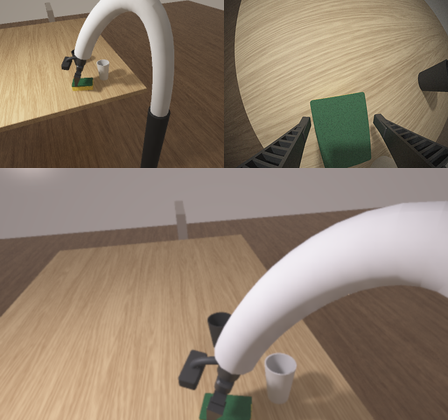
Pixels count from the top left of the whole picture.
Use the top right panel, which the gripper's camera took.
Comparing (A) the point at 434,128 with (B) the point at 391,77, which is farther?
(A) the point at 434,128

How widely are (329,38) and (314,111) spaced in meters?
0.119

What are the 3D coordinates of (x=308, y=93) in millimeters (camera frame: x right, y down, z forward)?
(-39, 14, 138)

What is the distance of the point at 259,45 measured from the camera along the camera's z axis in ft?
0.427

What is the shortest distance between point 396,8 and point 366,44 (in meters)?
0.240

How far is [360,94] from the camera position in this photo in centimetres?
11.7

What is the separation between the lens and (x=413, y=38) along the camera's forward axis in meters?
0.210

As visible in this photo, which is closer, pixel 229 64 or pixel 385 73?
pixel 385 73

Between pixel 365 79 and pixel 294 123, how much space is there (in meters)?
0.129

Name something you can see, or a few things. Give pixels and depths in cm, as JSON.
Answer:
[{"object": "sponge", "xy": [342, 129], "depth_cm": 10.7}, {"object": "cup", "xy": [434, 78], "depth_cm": 13.3}]

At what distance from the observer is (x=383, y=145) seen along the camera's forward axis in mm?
148

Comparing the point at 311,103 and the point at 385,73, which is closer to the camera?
the point at 311,103

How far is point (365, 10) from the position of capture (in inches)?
7.29

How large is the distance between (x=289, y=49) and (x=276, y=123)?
116 mm

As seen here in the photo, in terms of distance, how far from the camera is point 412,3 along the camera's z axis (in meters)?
0.277

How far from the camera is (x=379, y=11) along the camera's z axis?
0.640ft

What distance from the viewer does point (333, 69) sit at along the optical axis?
149 mm

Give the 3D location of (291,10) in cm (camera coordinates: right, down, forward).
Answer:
(-9.1, -15.0, 15.1)
